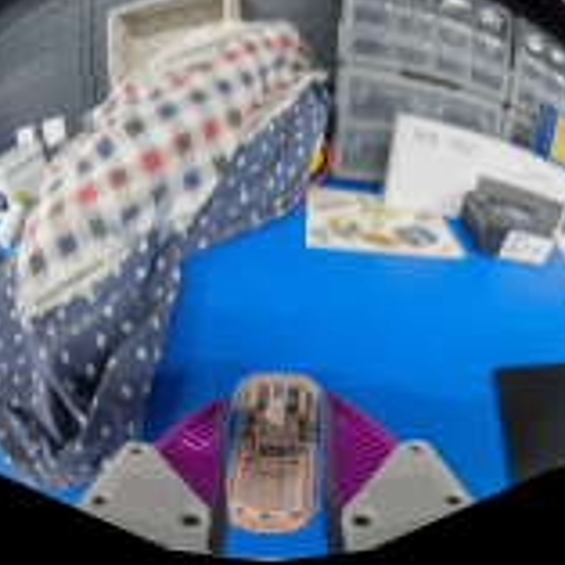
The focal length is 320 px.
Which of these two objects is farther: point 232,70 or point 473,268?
point 473,268

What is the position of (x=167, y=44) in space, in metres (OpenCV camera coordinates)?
(-0.232, -0.488, 0.474)

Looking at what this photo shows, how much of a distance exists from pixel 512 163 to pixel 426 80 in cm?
18.4

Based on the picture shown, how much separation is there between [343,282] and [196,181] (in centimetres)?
18.8

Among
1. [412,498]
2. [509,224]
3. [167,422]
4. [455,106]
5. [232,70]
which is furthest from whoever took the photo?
[455,106]

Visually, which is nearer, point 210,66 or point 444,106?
point 210,66

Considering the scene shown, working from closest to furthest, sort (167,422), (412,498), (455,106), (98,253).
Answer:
(412,498), (167,422), (98,253), (455,106)

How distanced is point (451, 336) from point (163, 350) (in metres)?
0.27

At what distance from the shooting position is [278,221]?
0.41 meters

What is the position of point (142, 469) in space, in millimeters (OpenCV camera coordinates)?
(-45, 61, 81)

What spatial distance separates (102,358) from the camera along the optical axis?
217mm

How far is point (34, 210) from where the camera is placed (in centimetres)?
25.0

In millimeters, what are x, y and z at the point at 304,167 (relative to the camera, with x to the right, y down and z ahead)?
(29, -150, 393)

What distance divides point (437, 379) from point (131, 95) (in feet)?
1.65

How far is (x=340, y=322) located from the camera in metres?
0.29

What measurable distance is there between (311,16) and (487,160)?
0.41 metres

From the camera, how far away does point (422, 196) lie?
428mm

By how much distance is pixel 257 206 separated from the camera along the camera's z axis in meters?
0.37

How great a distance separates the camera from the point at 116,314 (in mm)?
237

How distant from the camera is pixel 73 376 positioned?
192 mm

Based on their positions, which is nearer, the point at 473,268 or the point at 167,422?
the point at 167,422

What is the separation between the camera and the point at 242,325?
0.28m

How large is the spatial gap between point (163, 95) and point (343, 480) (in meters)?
0.35
